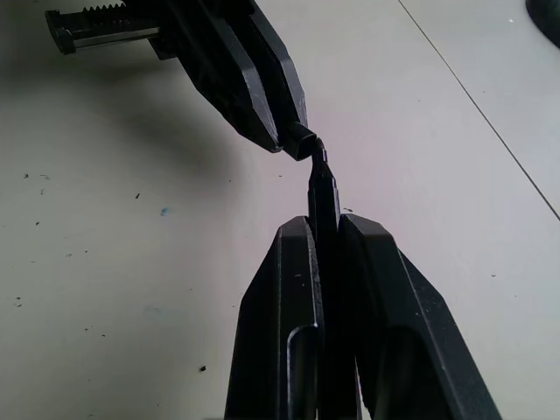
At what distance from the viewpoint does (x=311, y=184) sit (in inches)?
3.98

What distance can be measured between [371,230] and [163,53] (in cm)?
13.0

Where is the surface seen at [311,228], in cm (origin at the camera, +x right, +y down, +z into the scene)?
(0.9, 0.5, 9.1)

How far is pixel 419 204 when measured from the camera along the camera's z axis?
17.2 cm

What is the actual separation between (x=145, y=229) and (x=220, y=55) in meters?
0.073

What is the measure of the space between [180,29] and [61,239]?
92 mm

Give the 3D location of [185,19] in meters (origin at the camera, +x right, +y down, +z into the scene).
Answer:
(-0.033, -0.071, 0.128)

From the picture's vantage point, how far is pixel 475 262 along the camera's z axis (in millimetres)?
161

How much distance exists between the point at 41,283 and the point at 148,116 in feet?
0.275

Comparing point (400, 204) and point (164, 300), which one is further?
point (400, 204)

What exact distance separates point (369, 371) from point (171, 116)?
0.142 meters

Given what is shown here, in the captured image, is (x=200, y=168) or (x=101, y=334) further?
(x=200, y=168)

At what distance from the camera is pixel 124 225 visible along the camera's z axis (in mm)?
138

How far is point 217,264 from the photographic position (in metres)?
0.136

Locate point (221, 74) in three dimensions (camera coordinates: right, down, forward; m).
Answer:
(-0.019, -0.049, 0.124)

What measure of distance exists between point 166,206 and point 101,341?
0.056 meters

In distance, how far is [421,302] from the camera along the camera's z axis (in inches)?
2.45

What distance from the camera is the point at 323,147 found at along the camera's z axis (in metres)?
0.114

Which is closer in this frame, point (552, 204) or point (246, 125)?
point (246, 125)

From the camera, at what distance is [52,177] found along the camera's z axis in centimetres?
14.1

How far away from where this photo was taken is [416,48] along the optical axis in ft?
0.840
